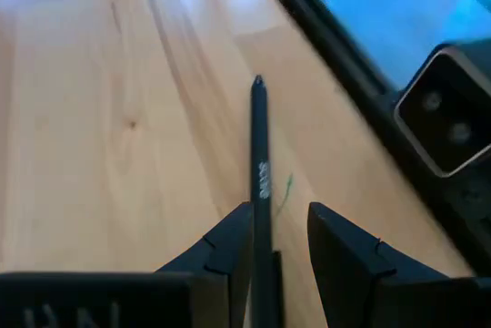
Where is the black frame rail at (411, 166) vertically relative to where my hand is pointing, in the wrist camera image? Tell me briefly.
0.6 cm up.
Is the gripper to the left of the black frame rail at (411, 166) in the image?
Yep.
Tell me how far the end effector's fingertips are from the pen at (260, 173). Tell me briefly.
The gap is 3.8 cm.
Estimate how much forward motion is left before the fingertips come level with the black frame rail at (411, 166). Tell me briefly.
That'd be 4.1 cm.
